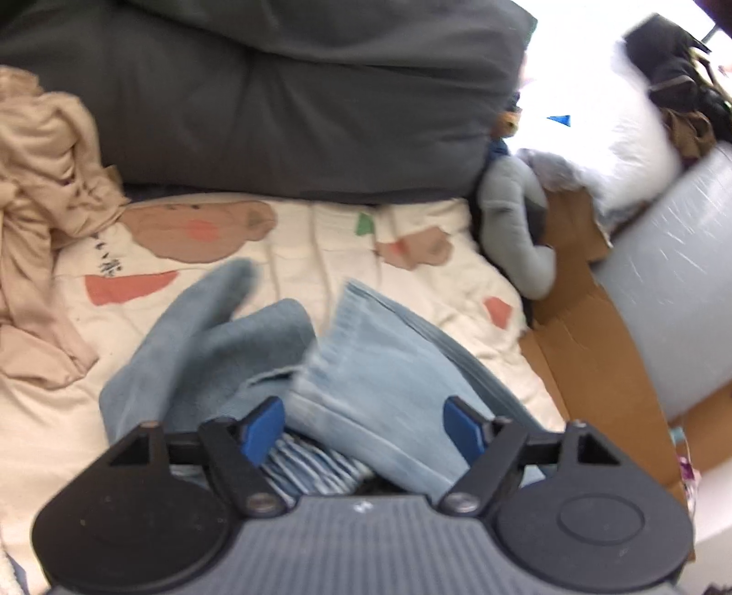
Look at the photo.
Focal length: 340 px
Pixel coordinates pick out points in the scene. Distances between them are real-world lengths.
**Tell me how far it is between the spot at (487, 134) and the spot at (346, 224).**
13.2 inches.

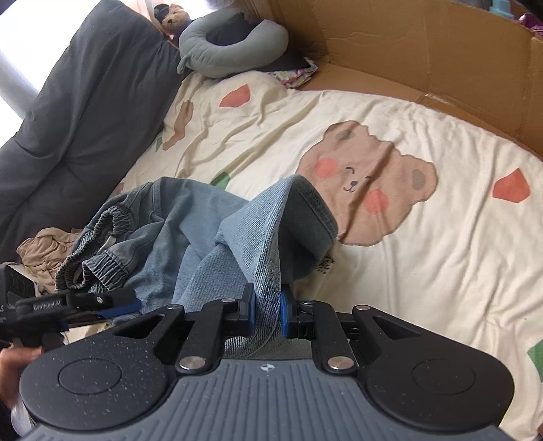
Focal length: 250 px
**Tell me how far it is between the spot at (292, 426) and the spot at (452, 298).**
10.8 inches.

